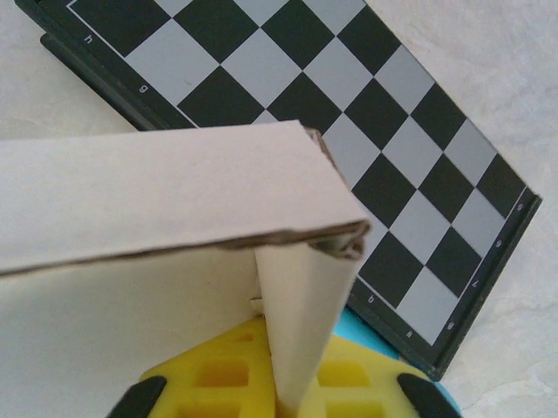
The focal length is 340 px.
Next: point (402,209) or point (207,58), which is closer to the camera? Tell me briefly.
Point (207,58).

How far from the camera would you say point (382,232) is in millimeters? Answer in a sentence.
It's about 240 millimeters away.

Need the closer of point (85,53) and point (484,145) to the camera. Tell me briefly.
Point (85,53), I think.

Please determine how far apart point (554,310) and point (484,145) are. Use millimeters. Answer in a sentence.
That's roughly 199 millimeters.

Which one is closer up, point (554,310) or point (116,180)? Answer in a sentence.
That would be point (116,180).

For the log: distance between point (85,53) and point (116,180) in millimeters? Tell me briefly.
About 172 millimeters.

